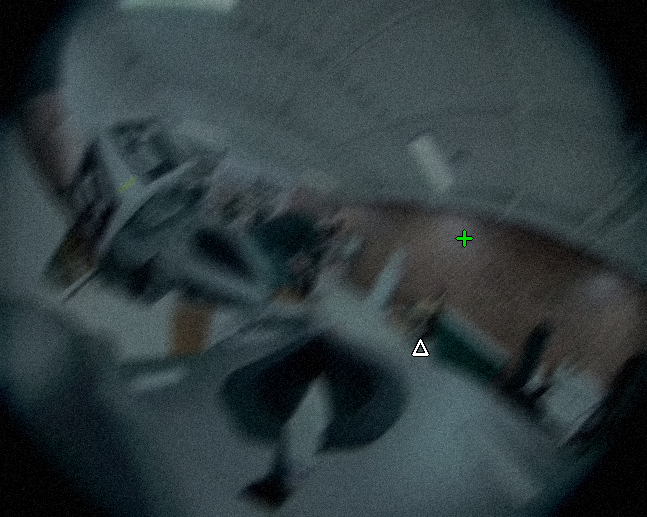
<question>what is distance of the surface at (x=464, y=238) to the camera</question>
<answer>2.1 m</answer>
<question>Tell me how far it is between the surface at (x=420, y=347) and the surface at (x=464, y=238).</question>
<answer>1.9 m</answer>
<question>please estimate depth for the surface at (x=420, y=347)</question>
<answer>1.7 m</answer>
